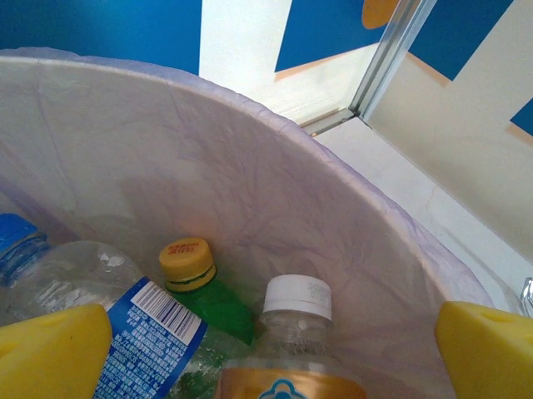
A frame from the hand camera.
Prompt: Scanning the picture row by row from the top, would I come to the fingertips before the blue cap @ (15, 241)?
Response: No.

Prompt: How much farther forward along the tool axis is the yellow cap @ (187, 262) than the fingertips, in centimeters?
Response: Looks like 8.5cm.

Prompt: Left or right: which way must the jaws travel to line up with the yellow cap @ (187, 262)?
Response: It's left for the yellow cap @ (187, 262).

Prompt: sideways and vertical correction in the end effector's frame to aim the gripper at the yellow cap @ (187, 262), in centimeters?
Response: To center the yellow cap @ (187, 262) on the tool axis, the gripper moves 4.8cm to the left and 4.3cm down.

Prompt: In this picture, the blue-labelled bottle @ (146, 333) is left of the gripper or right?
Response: For the blue-labelled bottle @ (146, 333), it's left.

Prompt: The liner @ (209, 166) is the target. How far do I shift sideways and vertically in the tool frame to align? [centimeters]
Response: To line the gripper up with the liner @ (209, 166) in its own frame, it should move 2.8cm to the left and 2.0cm up.

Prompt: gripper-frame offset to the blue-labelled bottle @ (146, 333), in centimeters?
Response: Shift 5.3cm to the left, 3.9cm down and 2.9cm forward.

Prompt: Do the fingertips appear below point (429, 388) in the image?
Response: No.

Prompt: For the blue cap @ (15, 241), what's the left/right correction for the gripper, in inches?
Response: Best guess: 4.6in to the left.

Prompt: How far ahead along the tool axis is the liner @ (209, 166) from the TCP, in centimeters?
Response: 7.2cm along the approach axis.

